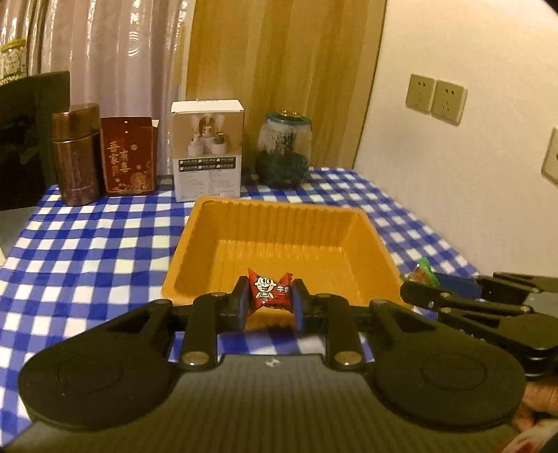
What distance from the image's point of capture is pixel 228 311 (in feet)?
0.323

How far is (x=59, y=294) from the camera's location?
0.253 metres

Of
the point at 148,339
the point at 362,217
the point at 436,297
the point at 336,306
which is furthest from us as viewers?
the point at 362,217

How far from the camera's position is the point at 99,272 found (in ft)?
1.006

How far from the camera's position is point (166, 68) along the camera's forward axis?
3.595ft

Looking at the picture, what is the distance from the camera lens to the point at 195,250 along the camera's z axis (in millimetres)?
320

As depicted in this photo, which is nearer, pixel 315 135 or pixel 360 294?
pixel 360 294

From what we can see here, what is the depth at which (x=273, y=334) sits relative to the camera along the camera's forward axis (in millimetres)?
281

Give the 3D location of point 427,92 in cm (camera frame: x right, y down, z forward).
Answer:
(36.6, -30.3, 48.2)

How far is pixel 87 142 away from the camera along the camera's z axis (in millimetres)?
389

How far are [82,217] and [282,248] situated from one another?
0.380 metres

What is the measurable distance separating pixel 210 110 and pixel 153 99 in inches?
39.55

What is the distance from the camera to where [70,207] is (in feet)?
1.361

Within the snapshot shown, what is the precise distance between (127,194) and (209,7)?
17.59 inches

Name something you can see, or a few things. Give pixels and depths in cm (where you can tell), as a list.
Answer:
- glass jar (284, 150)
- white carton (208, 150): 46.2 cm
- red wrapped candy (269, 291): 14.3 cm
- orange plastic tray (279, 216): 41.0 cm
- red box (129, 155): 44.1 cm
- brown tin (75, 153): 37.8 cm

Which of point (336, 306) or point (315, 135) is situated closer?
point (336, 306)

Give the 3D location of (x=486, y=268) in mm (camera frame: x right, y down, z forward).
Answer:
(441, 99, 396)

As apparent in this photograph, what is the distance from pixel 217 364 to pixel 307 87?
66.5 cm
